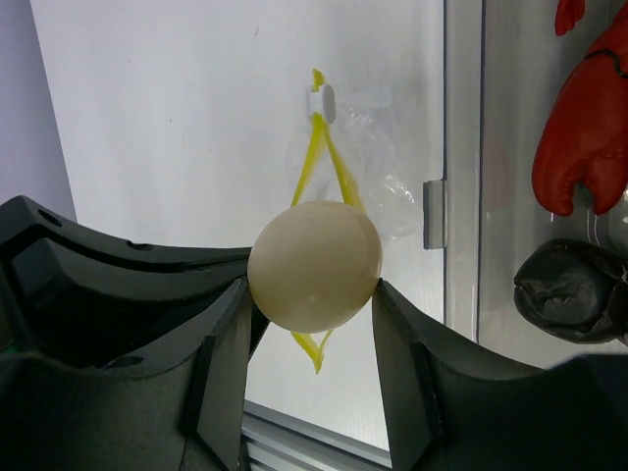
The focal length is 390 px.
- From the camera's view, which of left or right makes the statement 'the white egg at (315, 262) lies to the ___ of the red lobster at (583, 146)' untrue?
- Right
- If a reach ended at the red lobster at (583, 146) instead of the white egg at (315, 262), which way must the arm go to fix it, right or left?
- Left
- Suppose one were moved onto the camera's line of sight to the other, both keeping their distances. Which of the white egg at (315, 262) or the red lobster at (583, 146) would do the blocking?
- The white egg
